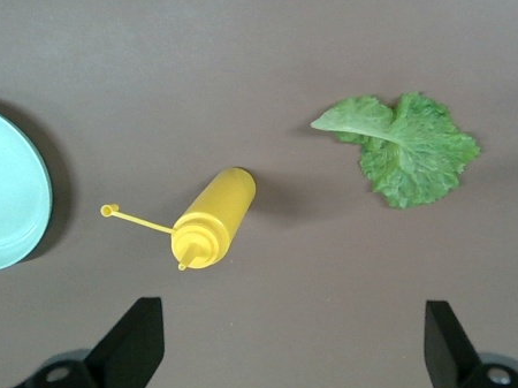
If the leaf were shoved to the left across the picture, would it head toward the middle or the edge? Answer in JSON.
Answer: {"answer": "the middle"}
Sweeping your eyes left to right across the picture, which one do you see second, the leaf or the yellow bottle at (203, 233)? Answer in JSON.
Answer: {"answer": "the leaf"}
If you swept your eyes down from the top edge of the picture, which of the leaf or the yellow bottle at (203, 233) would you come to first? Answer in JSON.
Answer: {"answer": "the leaf"}
